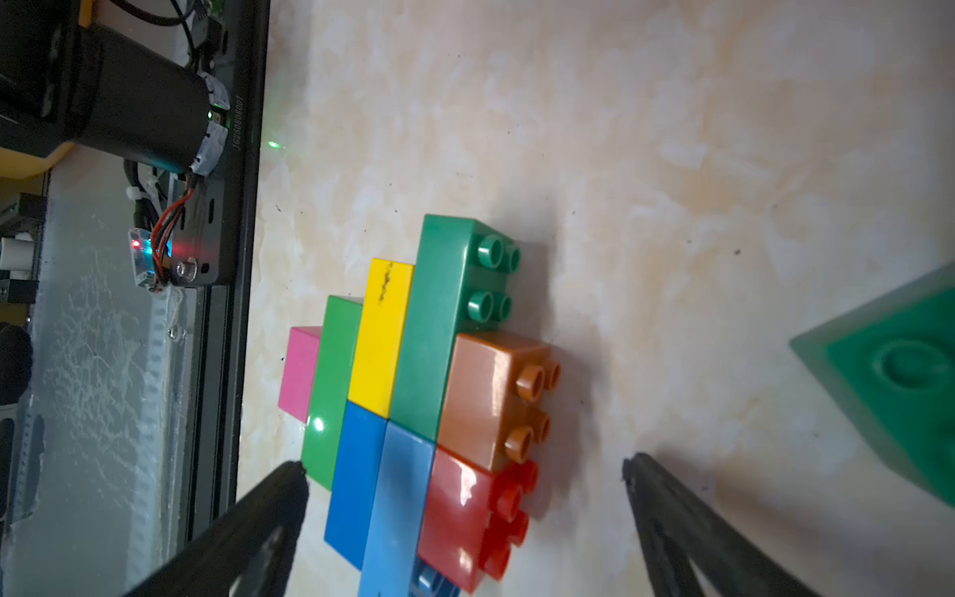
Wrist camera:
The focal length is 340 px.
Which arrow key, right or left, moves a cursor on this image from the green brick located at (455, 270) toward the pink square brick located at (300, 363)? Answer: Left
Cutting the photo along a vertical line between the green brick located at (455, 270) and the pink square brick located at (300, 363), which half, right or left, would the green brick located at (455, 270) end up in? Answer: Right
Treating the image as a 2D array with row 0 at the bottom, is the green brick located at (455, 270) in a higher-numbered row than the pink square brick located at (300, 363)? Answer: Yes
